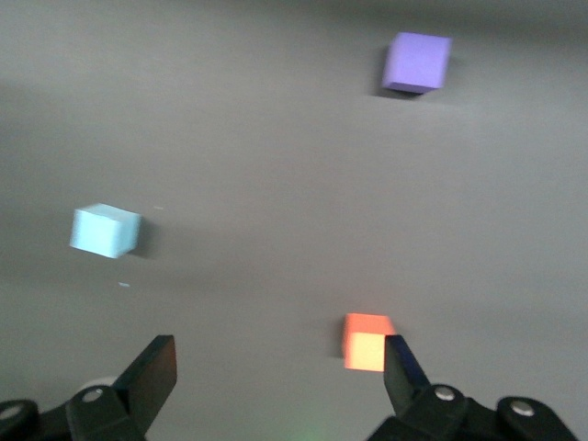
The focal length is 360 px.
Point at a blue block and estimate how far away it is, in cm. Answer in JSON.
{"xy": [106, 231], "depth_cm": 51.4}
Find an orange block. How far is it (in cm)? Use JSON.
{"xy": [367, 342], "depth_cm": 53.2}
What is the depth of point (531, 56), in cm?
49.0
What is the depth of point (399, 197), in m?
0.54
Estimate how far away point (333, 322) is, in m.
0.59
